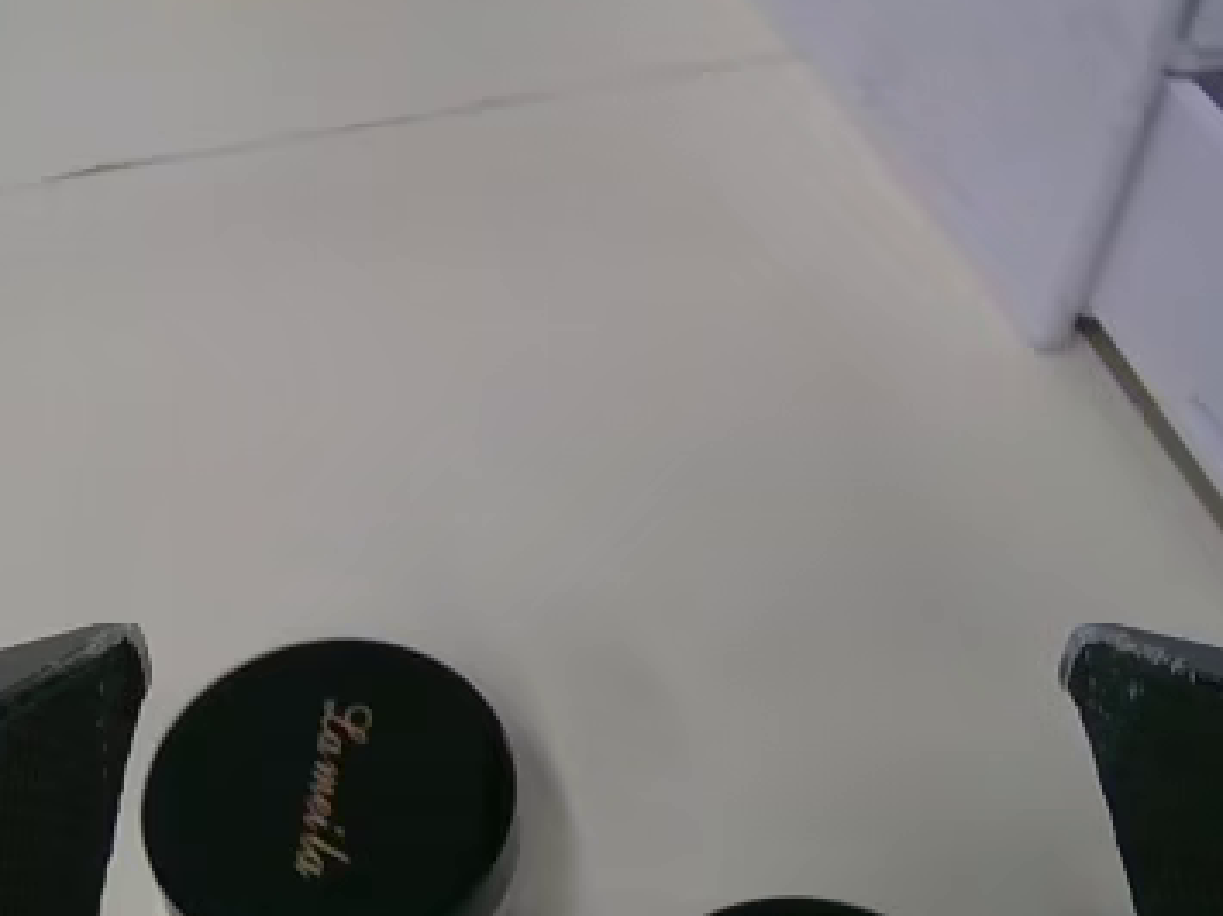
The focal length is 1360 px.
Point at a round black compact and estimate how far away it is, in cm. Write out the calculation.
Pixel: (332, 852)
Endpoints: (146, 836), (511, 836)
Apparent size = 511 - 146 = 365 px
True size: about 5.2 cm
Depth = focal length * true size / apparent size = 1360 * 5.2 / 365 = 19.4 cm
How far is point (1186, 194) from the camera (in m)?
0.240
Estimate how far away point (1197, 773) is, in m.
0.085
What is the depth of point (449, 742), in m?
0.202
